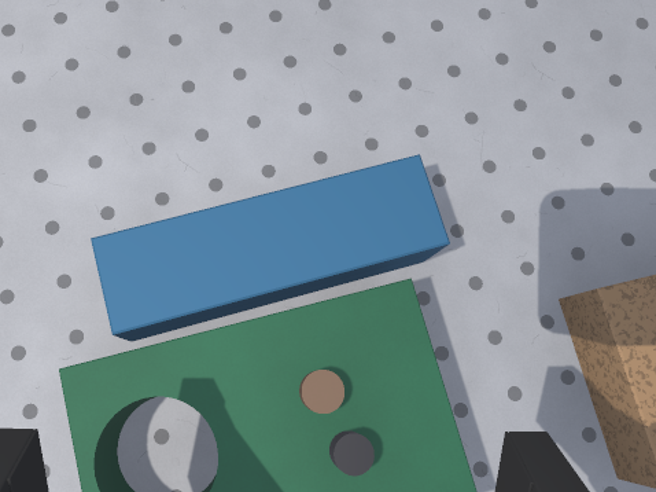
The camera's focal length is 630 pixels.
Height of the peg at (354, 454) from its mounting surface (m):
0.012 m
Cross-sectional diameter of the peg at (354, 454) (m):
0.013 m
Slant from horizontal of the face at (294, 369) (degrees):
0°
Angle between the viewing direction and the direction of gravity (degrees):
14°
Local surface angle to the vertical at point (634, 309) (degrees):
90°
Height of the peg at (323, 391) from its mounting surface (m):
0.010 m
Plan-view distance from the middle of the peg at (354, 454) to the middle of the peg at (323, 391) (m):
0.022 m
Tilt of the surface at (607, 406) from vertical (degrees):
0°
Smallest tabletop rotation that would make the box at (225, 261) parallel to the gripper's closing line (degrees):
16°
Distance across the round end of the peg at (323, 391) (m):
0.015 m
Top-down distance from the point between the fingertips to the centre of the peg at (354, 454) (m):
0.030 m
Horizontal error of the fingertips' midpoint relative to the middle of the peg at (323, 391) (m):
0.025 m
